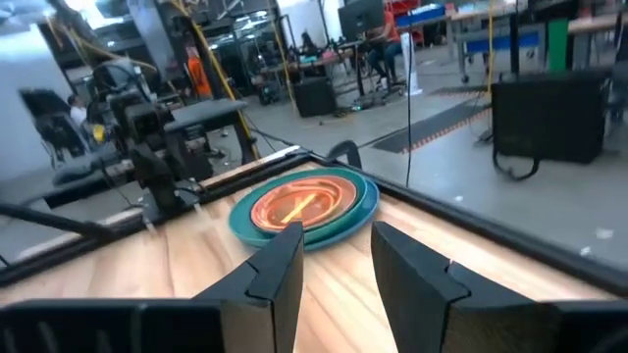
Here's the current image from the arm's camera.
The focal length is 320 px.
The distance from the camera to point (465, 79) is 4.169 m.
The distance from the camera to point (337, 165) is 0.756 m.
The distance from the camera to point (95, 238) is 0.684 m.
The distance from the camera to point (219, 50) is 4.758 m.
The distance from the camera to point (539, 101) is 2.009 m.
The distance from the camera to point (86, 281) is 0.563 m.
